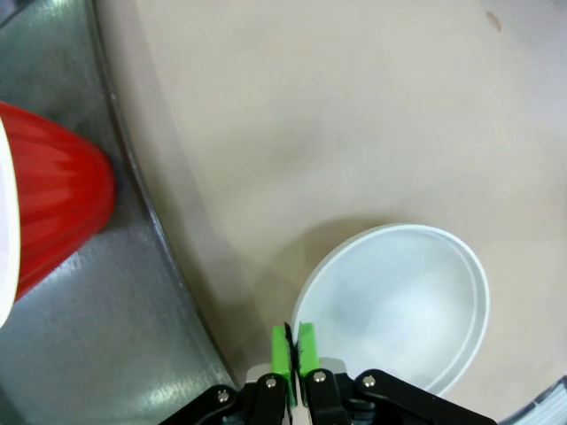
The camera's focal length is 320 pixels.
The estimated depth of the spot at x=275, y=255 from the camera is 7.3 inches.
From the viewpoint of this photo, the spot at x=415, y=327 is 6.4 inches away.
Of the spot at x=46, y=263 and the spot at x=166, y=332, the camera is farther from the spot at x=166, y=332.
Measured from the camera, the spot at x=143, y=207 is 6.9 inches away.
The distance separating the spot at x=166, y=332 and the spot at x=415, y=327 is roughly 5.9 inches.
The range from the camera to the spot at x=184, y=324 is 7.4 inches.
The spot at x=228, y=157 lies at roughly 6.8 inches from the camera.
